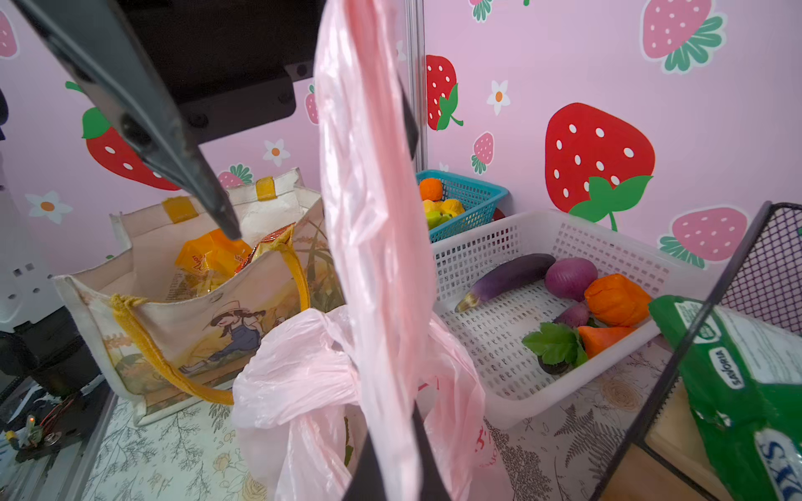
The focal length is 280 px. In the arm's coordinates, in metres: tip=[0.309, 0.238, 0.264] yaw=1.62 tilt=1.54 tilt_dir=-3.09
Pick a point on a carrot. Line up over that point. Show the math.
Carrot: pixel (600, 338)
Going straight down, the gripper lands: below the picture
Gap right in the picture ~ 0.237 m
Gap up in the picture ~ 0.179 m
Picture right, in the arm's axes = (cos(yaw), sin(yaw)) = (cos(1.62), sin(1.62)) = (-0.049, 0.999)
Picture up, in the arm's axes = (-sin(yaw), cos(yaw)) = (-0.999, -0.049)
Move = gap right * picture right + gap up * picture up = 0.237 * (-0.049, 0.999) + 0.179 * (-0.999, -0.049) = (-0.190, 0.228) m
Target = tip + move = (0.309, 0.238) + (-0.190, 0.228) = (0.119, 0.466) m
Distance to move = sqrt((-0.190)**2 + 0.228**2) = 0.297 m
Lined up before the move (within 0.02 m)? 0.297 >= 0.02, so no
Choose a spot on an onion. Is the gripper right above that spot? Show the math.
Onion: pixel (572, 274)
Going straight down, the gripper lands: below the picture
Gap right in the picture ~ 0.271 m
Gap up in the picture ~ 0.297 m
Picture right, in the arm's axes = (cos(yaw), sin(yaw)) = (cos(1.62), sin(1.62)) = (-0.049, 0.999)
Picture up, in the arm's axes = (-sin(yaw), cos(yaw)) = (-0.999, -0.049)
Move = gap right * picture right + gap up * picture up = 0.271 * (-0.049, 0.999) + 0.297 * (-0.999, -0.049) = (-0.310, 0.256) m
Target = tip + move = (0.309, 0.238) + (-0.310, 0.256) = (-0.001, 0.494) m
Distance to move = sqrt((-0.310)**2 + 0.256**2) = 0.402 m
Lined up (within 0.02 m)? 0.402 >= 0.02, so no
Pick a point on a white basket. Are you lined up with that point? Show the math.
White basket: pixel (491, 327)
Going straight down, the gripper lands: below the picture
Gap right in the picture ~ 0.142 m
Gap up in the picture ~ 0.262 m
Picture right, in the arm's axes = (cos(yaw), sin(yaw)) = (cos(1.62), sin(1.62)) = (-0.049, 0.999)
Picture up, in the arm's axes = (-sin(yaw), cos(yaw)) = (-0.999, -0.049)
Move = gap right * picture right + gap up * picture up = 0.142 * (-0.049, 0.999) + 0.262 * (-0.999, -0.049) = (-0.269, 0.129) m
Target = tip + move = (0.309, 0.238) + (-0.269, 0.129) = (0.040, 0.367) m
Distance to move = sqrt((-0.269)**2 + 0.129**2) = 0.298 m
Lined up (within 0.02 m)? 0.298 >= 0.02, so no
